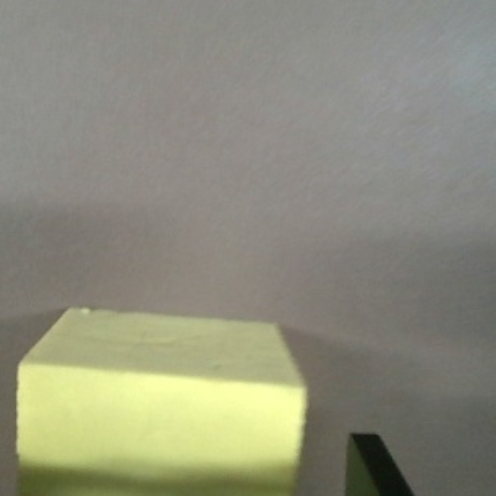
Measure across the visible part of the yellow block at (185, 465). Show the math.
True size ≈ 5.9 cm
Edge pixels: (18, 458), (295, 471)
Apparent size = √((295 - 18)² + (471 - 458)²) = 277 px
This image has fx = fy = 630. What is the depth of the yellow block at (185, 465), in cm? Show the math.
Depth = focal length · true size / apparent size = 630 · 5.9 / 277 = 13.4 cm
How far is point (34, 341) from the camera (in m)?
0.19
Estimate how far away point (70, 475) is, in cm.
13.3
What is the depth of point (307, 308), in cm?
19.1
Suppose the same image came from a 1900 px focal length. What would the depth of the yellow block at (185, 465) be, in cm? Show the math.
Depth = focal length · true size / apparent size = 1900 · 5.9 / 277 = 40.5 cm
